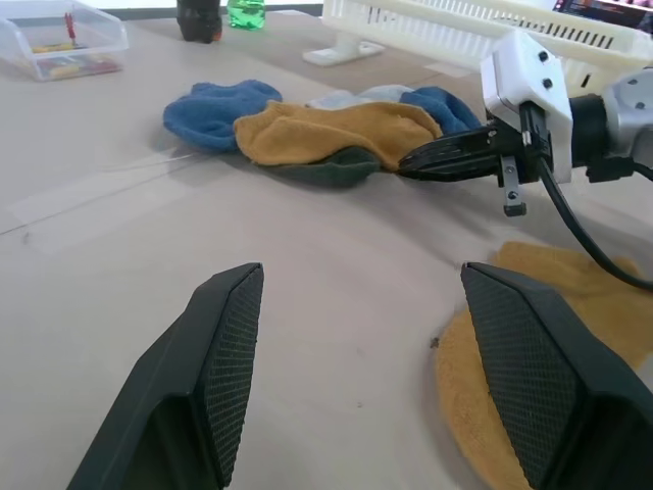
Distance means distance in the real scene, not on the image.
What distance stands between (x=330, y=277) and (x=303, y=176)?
4.05 inches

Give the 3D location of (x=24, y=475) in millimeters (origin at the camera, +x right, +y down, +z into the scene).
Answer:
(-96, 72, 126)

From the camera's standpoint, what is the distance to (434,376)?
0.176 m

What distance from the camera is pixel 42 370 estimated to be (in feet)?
0.507

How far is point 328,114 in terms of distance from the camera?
324 millimetres

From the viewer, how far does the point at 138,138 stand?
1.043ft

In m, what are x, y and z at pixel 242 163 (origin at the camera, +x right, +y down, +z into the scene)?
(-0.065, -0.064, 0.306)

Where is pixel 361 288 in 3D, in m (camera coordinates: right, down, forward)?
(0.018, 0.022, 0.215)

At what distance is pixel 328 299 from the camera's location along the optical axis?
205 millimetres

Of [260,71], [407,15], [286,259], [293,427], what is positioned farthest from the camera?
[260,71]

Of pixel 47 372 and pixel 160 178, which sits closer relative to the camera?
pixel 47 372

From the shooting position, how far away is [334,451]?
14.5 cm

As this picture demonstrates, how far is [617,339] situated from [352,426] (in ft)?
0.474

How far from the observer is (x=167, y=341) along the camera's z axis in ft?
0.224

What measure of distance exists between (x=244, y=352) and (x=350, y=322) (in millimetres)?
115

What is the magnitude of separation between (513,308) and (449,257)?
0.567 ft

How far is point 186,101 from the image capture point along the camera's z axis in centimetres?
32.3

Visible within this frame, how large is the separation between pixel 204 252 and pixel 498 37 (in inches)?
13.00

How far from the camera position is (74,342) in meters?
0.166

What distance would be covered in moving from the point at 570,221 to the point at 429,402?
13.2 centimetres

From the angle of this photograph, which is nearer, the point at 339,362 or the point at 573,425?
the point at 573,425

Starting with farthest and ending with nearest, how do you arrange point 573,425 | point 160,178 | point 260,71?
point 260,71, point 160,178, point 573,425

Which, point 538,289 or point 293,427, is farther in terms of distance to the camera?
point 293,427
